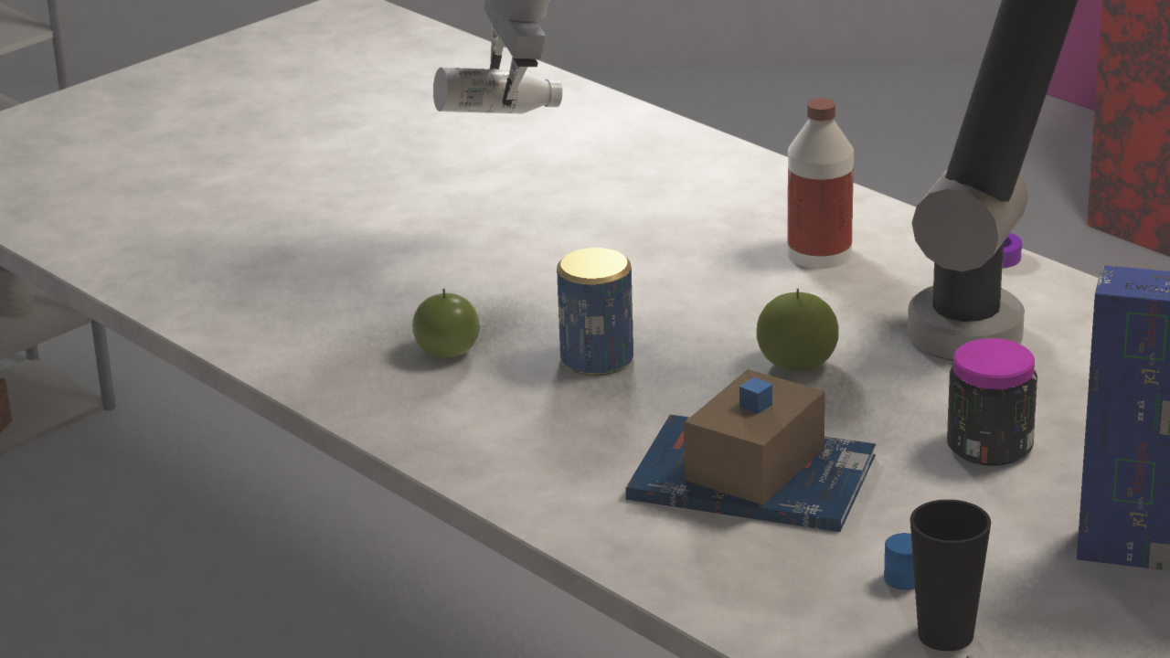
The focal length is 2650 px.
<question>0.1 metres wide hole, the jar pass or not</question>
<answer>Yes</answer>
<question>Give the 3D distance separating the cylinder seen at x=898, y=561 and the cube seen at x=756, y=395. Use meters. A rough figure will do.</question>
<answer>0.2</answer>
